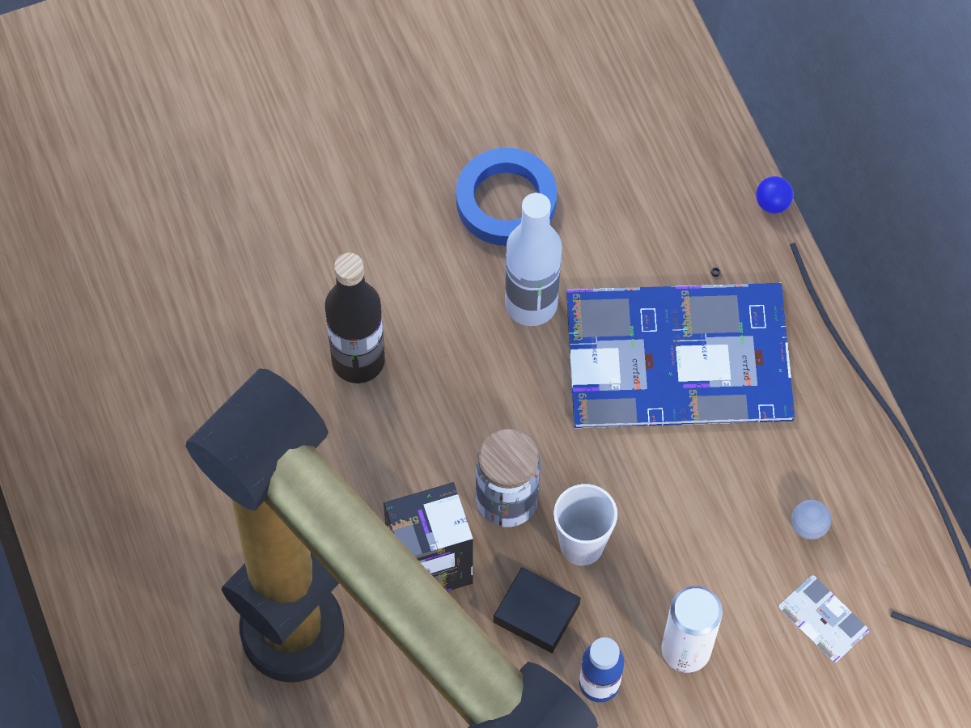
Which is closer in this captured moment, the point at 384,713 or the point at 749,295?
the point at 384,713

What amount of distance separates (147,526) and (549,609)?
17.60 inches

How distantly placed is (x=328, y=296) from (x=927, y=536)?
2.300ft

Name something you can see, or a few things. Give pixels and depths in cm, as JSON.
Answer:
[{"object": "bottle", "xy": [601, 670], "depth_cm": 247.5}]

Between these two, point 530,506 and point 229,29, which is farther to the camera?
point 229,29

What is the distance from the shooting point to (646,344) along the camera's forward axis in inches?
106.93

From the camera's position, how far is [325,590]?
2.426 metres

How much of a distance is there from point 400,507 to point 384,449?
18.8cm

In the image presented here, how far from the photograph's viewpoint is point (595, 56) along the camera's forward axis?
9.468 ft

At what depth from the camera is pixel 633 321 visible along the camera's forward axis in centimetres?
272.8

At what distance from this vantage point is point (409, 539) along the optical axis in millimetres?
2480

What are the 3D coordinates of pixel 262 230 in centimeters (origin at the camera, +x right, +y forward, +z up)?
(-25.6, 278.5, 15.3)

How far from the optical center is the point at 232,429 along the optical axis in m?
2.044

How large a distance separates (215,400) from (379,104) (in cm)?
42.0

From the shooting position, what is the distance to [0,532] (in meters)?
2.325

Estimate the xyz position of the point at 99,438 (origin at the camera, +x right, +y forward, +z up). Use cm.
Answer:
(-42.6, 267.6, -8.2)

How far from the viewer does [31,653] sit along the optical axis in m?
2.240

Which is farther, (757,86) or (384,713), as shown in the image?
(757,86)
